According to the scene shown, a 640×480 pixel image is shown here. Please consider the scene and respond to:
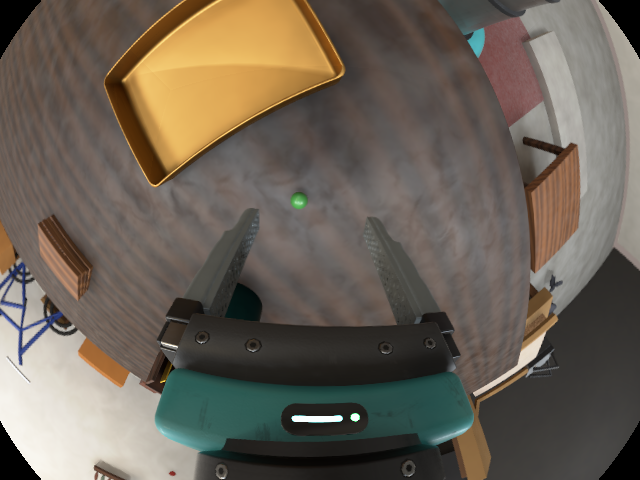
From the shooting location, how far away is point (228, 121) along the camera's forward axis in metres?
0.18

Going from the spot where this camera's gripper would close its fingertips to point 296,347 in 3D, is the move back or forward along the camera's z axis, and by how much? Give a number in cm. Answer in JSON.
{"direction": "back", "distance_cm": 11.3}

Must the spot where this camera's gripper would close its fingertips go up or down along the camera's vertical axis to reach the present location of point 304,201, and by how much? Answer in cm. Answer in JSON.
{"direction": "up", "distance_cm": 2.5}

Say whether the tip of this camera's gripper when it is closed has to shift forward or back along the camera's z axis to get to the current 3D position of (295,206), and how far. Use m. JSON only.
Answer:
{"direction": "forward", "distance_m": 0.053}

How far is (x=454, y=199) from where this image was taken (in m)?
0.23

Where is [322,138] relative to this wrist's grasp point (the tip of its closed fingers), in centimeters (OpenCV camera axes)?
(0.8, -8.6, 3.4)

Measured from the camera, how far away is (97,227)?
23.7 cm

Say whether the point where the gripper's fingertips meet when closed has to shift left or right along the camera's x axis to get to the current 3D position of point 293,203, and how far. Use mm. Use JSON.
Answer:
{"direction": "left", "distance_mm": 21}

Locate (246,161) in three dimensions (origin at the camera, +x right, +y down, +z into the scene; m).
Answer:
(-0.076, -0.081, 0.210)

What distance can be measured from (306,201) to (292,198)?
0.01 m

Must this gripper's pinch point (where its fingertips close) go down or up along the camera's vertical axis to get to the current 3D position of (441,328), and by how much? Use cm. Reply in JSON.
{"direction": "down", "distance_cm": 4.8}

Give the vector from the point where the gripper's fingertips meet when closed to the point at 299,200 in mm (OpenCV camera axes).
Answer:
(-15, -25, 48)

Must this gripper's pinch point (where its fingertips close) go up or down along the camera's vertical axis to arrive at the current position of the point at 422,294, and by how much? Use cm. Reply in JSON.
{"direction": "down", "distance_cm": 3.9}

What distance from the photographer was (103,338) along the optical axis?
428 millimetres

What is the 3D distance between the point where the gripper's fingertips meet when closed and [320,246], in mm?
99

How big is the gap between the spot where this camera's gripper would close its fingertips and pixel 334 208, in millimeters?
78

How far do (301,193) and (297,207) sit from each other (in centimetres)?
1.5

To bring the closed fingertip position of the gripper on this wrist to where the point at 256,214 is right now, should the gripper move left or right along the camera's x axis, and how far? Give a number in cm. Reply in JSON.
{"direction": "left", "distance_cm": 3.9}

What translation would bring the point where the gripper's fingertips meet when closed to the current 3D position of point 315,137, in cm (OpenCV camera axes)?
(0.1, -8.7, 3.4)

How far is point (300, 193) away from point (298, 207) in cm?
1.4
